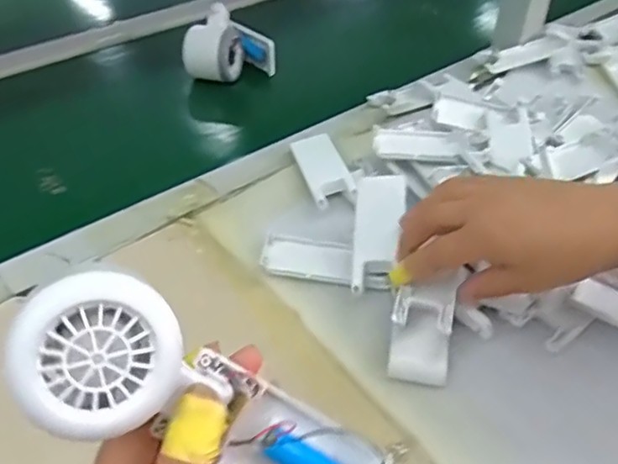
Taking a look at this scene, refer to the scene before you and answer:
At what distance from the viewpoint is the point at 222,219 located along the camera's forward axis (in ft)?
1.64

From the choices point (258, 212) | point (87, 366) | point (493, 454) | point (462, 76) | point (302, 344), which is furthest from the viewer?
point (462, 76)

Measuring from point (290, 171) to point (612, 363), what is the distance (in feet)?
0.97

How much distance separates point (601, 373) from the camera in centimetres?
40.3

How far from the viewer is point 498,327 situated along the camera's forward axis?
42.5cm

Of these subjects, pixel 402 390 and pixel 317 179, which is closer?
pixel 402 390

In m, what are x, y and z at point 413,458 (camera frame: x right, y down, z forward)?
(0.065, 0.140, 0.367)

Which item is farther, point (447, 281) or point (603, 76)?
point (603, 76)

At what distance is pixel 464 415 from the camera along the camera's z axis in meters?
0.39

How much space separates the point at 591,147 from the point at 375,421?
1.058 feet

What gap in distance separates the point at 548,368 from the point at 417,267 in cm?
11.4

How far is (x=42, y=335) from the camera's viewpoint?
19.8cm

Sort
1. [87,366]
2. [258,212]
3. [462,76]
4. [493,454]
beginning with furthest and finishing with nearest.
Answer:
[462,76] → [258,212] → [493,454] → [87,366]

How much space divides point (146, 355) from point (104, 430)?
0.03m

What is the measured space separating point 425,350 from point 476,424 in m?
0.06

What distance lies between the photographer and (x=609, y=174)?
50.9cm

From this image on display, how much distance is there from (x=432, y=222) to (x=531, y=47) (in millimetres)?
382

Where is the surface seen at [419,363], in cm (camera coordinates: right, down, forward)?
(7.3, 8.7, 39.4)

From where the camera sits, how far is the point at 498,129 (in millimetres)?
539

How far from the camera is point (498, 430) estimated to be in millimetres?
380

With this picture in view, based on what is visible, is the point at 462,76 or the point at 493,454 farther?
the point at 462,76

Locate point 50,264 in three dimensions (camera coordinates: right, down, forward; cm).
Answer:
(-20.4, 2.6, 47.0)

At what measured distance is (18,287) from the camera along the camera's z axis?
455mm
